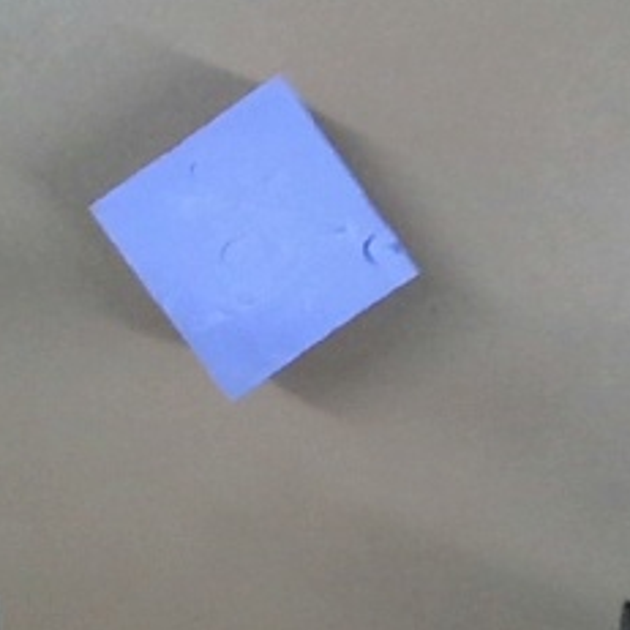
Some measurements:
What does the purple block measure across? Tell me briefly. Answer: The real width of the purple block is roughly 60 millimetres.
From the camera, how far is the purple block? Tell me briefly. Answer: The camera is separated from the purple block by 274 millimetres.
